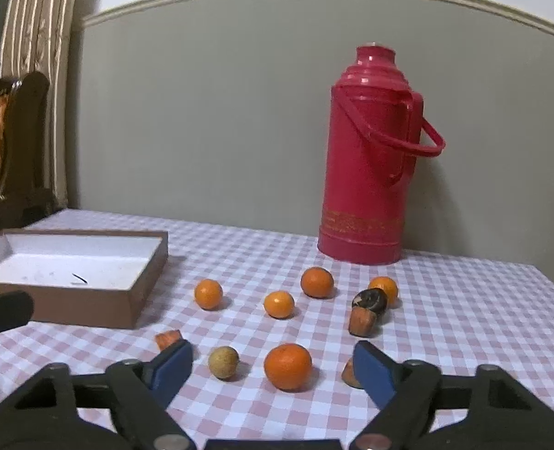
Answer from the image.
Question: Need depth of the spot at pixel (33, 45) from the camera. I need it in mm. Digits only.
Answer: 706

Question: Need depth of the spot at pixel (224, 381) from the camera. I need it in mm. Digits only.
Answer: 260

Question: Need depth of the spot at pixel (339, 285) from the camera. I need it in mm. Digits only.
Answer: 466

